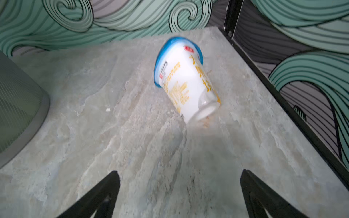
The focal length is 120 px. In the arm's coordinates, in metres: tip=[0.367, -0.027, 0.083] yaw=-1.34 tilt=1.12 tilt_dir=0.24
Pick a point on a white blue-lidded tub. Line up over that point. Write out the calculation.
White blue-lidded tub: pixel (187, 81)
Spot straight below the gripper: (179, 189)
Error right in the image ~ 0.012 m
Error up in the image ~ 0.114 m
Image right, in the arm's axes = (cos(yaw), sin(yaw)) = (cos(-1.34), sin(-1.34)) = (0.229, -0.973)
Image up, in the arm's axes = (-sin(yaw), cos(yaw)) = (0.973, 0.229)
Move = error right * image right + error up * image up = 0.012 * (0.229, -0.973) + 0.114 * (0.973, 0.229) = (0.114, 0.014) m
Goal = tip + move = (0.367, -0.027) + (0.114, 0.014) = (0.481, -0.013) m
Distance to move = sqrt(0.114**2 + 0.014**2) = 0.115 m
Lined up before the move (within 0.02 m)? 0.115 >= 0.02, so no
